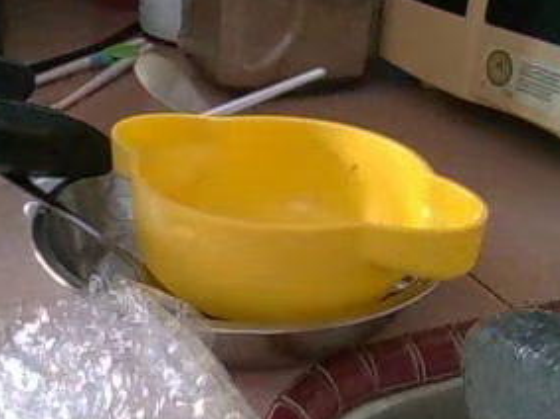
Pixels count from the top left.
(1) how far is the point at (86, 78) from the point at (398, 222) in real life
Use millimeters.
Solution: approx. 334 millimeters
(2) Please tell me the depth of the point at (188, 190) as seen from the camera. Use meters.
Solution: approx. 0.333 meters
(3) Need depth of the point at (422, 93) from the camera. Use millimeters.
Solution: approx. 546 millimeters
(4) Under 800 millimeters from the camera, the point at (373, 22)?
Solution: yes
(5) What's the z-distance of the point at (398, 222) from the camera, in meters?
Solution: approx. 0.309 meters
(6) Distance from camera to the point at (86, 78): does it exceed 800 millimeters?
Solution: no
